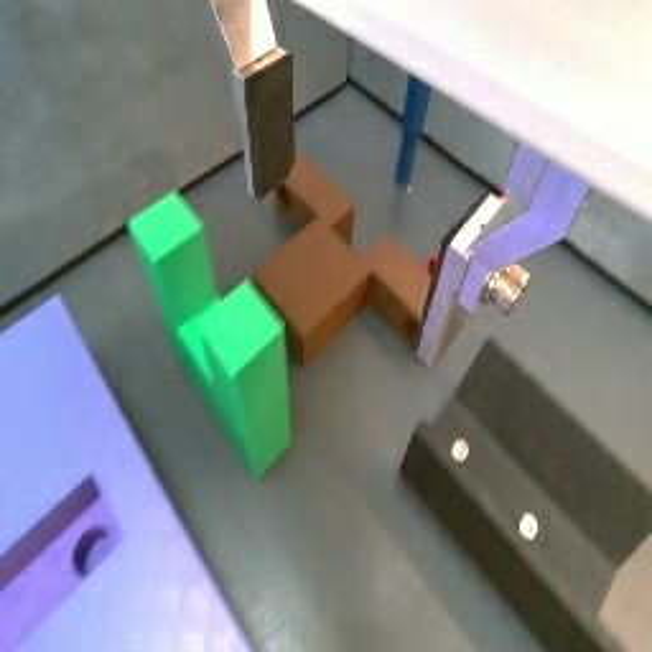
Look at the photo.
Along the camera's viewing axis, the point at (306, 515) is 25.0 centimeters out.
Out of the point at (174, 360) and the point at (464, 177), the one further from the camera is the point at (464, 177).
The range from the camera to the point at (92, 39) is 32.5 centimeters.
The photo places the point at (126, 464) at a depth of 20.6 centimeters.
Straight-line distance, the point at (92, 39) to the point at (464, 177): 34.9 centimeters.
